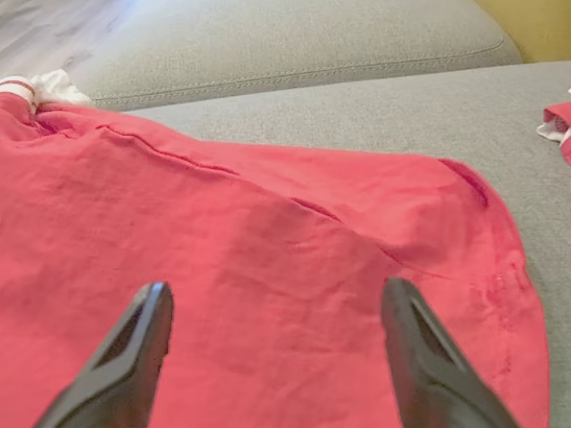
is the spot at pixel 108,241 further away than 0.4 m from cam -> no
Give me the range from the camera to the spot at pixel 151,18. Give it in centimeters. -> Roughly 74.2 cm from the viewpoint.
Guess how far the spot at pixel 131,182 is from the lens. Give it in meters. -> The depth is 0.210 m.
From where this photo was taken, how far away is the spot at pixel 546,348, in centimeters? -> The depth is 16.8 cm.
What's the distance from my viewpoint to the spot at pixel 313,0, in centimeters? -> 68.6 cm from the camera.
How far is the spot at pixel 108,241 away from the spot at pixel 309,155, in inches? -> It's about 4.4 in.
